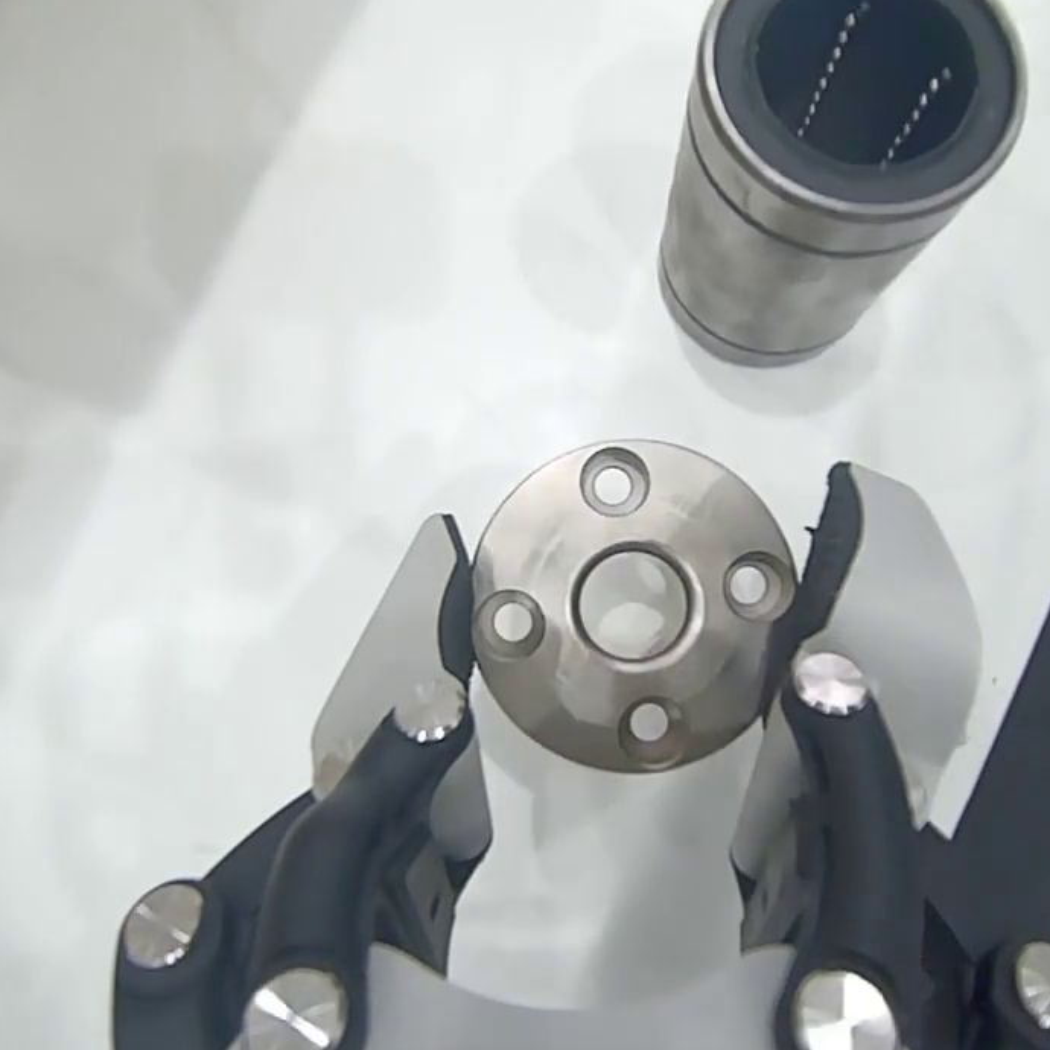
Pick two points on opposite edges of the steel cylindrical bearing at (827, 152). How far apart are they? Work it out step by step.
Physical size ≈ 4.8 cm
Endpoints: (701, 35), (926, 243)
Size in the image = √((926 - 701)² + (243 - 35)²) = 306 px
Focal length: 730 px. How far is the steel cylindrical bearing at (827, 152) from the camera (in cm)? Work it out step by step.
Distance from the camera = focal length · physical size / size in the image = 730 · 4.8 / 306 = 11.5 cm
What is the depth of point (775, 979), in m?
0.061
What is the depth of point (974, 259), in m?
0.179
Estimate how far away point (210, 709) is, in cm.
17.0
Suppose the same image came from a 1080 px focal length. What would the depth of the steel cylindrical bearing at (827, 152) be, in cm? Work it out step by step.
Distance from the camera = focal length · physical size / size in the image = 1080 · 4.8 / 306 = 16.9 cm
